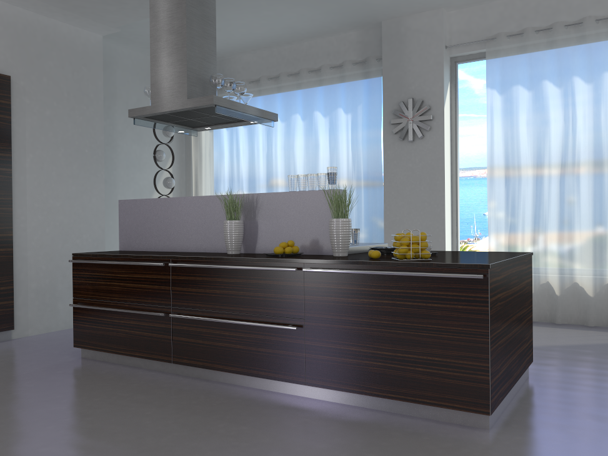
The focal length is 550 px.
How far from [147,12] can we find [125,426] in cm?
417

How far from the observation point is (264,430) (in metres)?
2.87

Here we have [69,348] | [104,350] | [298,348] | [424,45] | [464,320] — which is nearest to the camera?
[464,320]

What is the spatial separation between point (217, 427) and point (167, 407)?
0.48 metres

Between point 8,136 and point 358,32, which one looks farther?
point 358,32

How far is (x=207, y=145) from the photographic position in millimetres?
8203

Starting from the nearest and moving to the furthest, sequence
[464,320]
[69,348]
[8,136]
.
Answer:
1. [464,320]
2. [69,348]
3. [8,136]

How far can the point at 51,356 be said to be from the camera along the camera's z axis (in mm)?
4552

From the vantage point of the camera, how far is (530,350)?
378cm

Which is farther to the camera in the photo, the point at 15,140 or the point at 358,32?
the point at 358,32

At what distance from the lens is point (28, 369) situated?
4157 mm

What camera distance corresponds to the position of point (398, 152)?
6.56 metres

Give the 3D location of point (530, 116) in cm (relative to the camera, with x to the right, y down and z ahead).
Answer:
(239, -118, 584)

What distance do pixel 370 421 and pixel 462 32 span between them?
4889 millimetres

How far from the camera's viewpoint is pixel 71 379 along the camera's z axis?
3870mm

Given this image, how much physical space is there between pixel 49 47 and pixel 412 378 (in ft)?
16.1

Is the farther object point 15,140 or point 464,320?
point 15,140

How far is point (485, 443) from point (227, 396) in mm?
1561

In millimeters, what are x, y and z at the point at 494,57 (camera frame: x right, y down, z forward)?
(2084, -1868, 6057)

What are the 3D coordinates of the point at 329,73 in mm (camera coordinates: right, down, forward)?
(328, -1981, 7100)

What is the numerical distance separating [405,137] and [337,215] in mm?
3241

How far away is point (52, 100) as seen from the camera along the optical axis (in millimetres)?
5673

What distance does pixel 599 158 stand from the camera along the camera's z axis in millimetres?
5532
